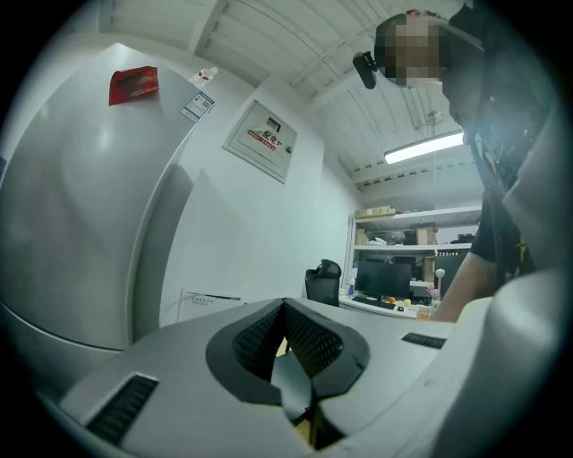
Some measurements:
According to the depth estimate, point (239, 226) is 71 cm from the camera.
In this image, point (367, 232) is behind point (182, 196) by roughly 116 cm.
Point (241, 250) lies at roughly 71 cm from the camera.
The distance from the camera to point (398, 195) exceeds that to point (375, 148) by 33 cm.
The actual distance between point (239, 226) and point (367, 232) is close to 184 cm.
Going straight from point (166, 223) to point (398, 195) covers 310 cm.
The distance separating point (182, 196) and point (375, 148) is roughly 245 cm.
